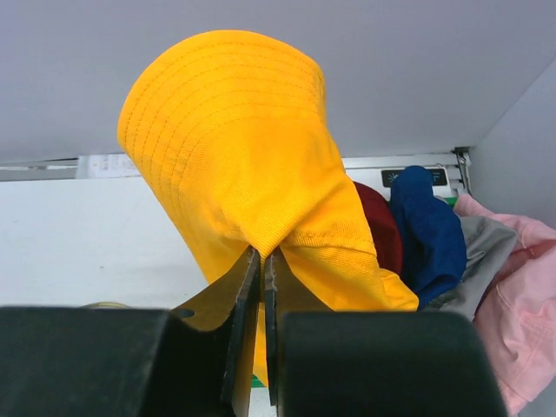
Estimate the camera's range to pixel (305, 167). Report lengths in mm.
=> 147 millimeters
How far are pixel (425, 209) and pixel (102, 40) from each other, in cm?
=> 44.1 centimeters
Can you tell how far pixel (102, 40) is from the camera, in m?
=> 0.416 meters
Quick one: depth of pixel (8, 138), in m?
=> 0.601 meters
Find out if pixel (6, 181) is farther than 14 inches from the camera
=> yes
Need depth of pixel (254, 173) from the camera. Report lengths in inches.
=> 5.6 inches
